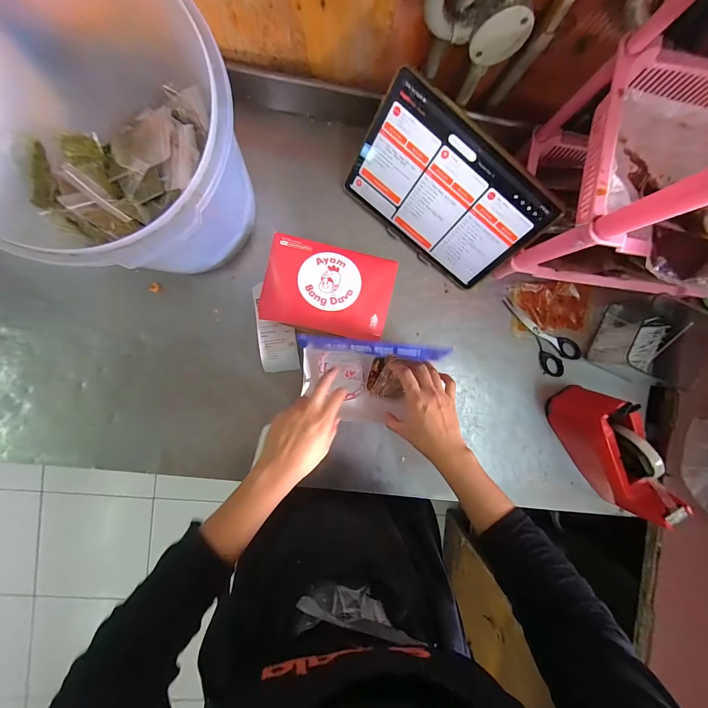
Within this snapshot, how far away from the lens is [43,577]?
1506 millimetres

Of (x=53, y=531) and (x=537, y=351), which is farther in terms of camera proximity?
(x=53, y=531)

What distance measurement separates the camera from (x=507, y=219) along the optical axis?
0.41 meters

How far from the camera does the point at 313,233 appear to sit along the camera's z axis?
1.589ft

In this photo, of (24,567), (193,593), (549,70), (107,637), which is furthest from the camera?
(24,567)

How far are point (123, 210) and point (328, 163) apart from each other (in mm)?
291

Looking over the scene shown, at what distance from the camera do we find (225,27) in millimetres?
401

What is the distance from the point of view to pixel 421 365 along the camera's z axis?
0.43m

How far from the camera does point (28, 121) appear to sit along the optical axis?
1.261 ft

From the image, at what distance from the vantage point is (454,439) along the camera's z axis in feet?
1.27

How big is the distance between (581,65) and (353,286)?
0.40 m

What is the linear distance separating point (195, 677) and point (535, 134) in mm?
726

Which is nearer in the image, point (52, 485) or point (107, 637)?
point (107, 637)

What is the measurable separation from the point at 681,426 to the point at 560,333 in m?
0.23

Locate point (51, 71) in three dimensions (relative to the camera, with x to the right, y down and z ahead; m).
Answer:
(-0.378, -0.353, 0.399)

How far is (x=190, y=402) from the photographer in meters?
0.49

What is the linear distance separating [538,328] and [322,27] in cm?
50.8

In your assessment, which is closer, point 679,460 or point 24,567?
point 679,460

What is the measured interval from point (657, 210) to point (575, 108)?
209 mm

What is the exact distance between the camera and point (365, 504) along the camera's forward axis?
486 millimetres

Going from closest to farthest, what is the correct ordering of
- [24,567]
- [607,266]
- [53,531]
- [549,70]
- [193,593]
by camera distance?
[193,593]
[549,70]
[607,266]
[24,567]
[53,531]

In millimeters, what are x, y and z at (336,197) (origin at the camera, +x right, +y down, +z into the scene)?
(-27, -241, 490)

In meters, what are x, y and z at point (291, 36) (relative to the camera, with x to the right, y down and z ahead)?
(-0.078, -0.400, 0.402)
